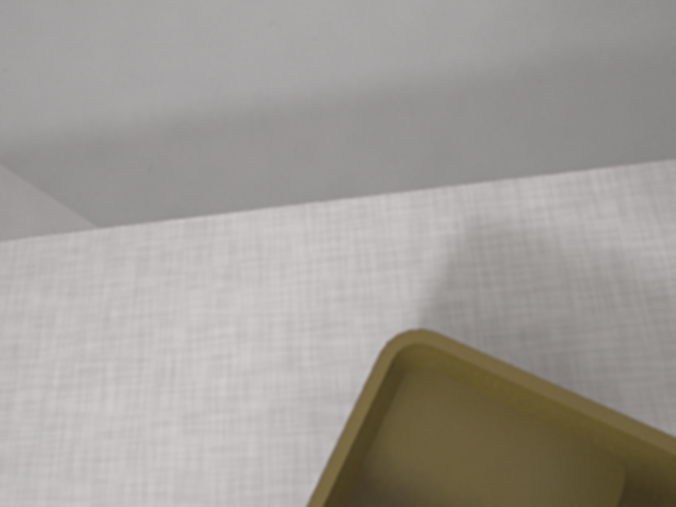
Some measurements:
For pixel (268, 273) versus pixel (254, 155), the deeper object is pixel (254, 155).
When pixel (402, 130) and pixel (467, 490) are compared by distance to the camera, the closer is pixel (467, 490).
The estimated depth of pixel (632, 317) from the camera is 26 centimeters.
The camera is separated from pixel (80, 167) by 80 centimeters.
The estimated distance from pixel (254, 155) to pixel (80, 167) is 27 centimeters.
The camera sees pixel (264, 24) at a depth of 56 centimeters.
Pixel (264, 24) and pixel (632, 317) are 46 centimeters apart.
